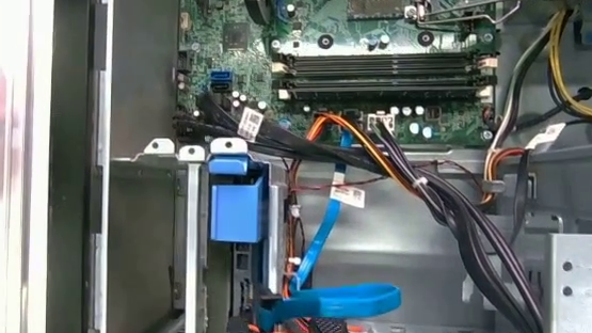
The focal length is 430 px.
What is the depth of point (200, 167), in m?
0.20
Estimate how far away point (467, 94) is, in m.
0.30
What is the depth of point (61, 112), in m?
0.20
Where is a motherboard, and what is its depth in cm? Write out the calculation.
Pixel: (354, 14)
Opposite edges: (180, 18), (496, 31)
Span in pixels = √((496 - 180)² + (31 - 18)²) = 316 px
Physical span ≈ 24.4 cm
Distance from the camera = focal length × physical span / span in pixels = 430 × 24.4 / 316 = 33.2 cm
